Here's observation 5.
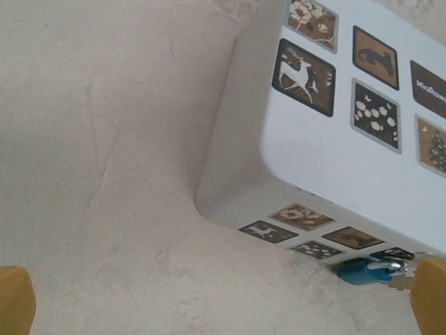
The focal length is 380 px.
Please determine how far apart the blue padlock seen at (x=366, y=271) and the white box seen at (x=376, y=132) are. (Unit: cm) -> 9.1 cm
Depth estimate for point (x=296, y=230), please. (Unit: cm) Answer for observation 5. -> 23.0 cm
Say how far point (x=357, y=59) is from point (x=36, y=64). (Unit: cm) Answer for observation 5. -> 20.1 cm
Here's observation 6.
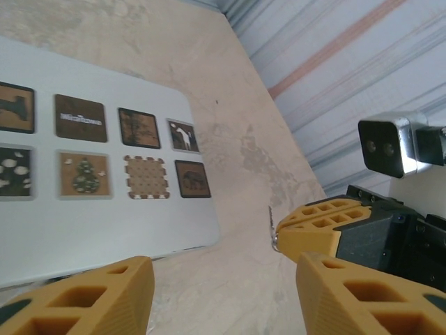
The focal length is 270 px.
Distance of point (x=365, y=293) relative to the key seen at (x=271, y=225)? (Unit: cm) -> 38.8 cm
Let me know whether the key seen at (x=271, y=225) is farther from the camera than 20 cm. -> Yes
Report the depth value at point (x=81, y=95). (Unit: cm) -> 22.6 cm
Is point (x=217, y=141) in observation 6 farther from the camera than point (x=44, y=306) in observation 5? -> Yes
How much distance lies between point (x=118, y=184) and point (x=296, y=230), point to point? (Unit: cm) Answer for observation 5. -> 10.9 cm
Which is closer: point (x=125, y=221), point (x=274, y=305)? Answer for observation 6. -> Point (x=125, y=221)
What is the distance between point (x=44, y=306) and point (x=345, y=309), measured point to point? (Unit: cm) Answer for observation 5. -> 19.1 cm
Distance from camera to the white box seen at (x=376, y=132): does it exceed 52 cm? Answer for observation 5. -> No
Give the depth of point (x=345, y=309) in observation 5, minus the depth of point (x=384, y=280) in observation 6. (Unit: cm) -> 19.9 cm
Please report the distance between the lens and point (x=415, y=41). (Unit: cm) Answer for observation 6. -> 54.2 cm
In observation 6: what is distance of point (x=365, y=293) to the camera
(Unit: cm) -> 7.2 cm
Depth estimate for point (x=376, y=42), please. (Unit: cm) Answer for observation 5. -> 25.5 cm
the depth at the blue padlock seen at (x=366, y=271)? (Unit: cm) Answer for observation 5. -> 24.8 cm
